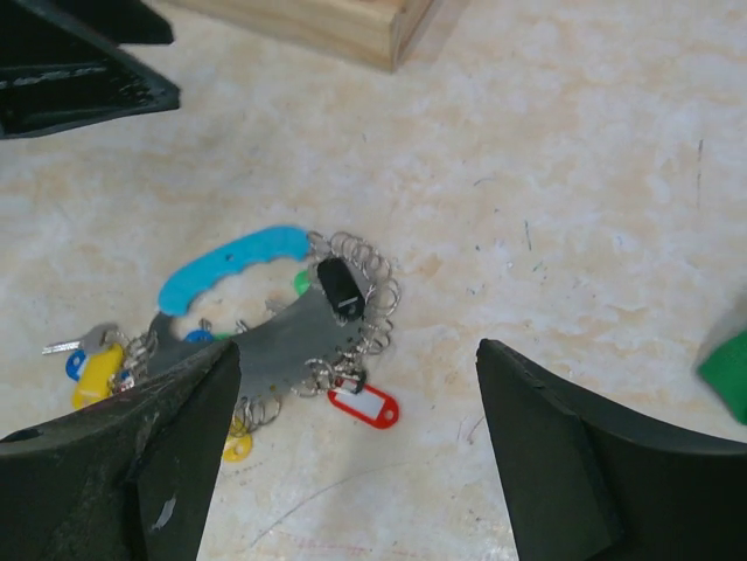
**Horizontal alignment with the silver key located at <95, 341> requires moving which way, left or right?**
left

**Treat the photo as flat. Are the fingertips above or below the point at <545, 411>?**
above

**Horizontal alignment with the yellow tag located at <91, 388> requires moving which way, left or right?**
left

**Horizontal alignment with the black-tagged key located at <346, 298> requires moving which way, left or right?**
left

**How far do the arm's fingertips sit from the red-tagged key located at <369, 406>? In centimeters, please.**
about 15.7 cm

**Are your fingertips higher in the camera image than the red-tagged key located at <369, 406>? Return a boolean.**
true

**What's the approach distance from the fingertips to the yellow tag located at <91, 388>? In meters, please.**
about 0.057 m

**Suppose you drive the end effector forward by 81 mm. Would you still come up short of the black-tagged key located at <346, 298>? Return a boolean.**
true

